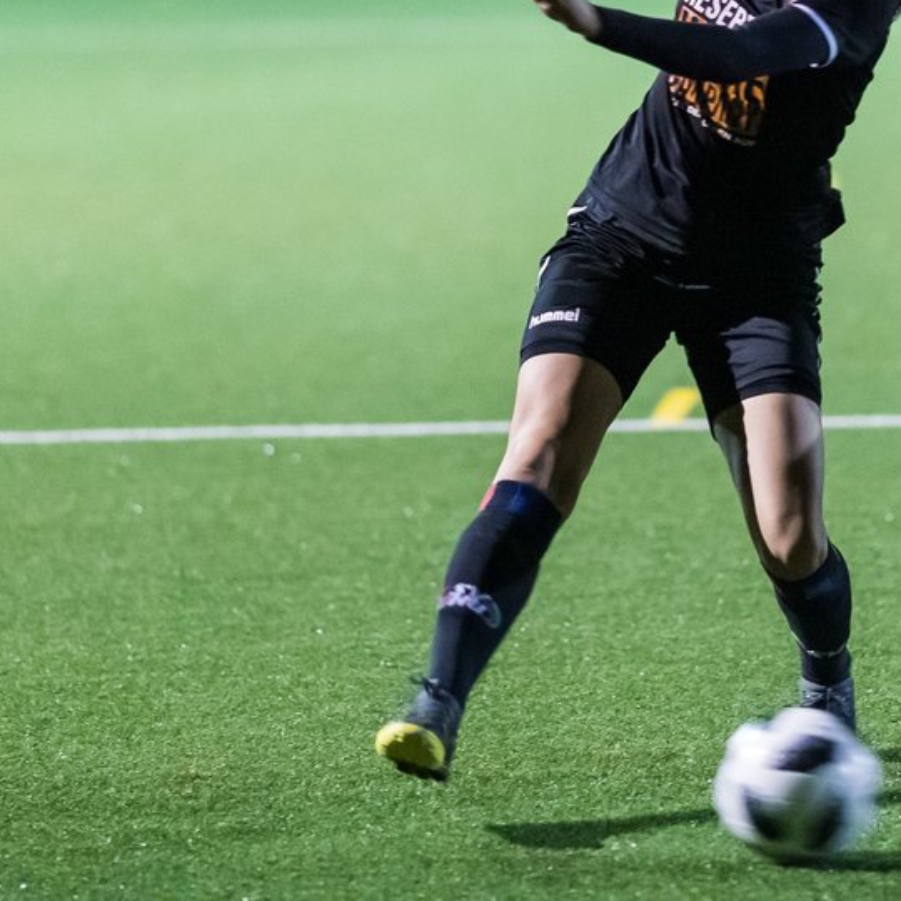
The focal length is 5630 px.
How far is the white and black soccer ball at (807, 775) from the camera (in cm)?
918.7
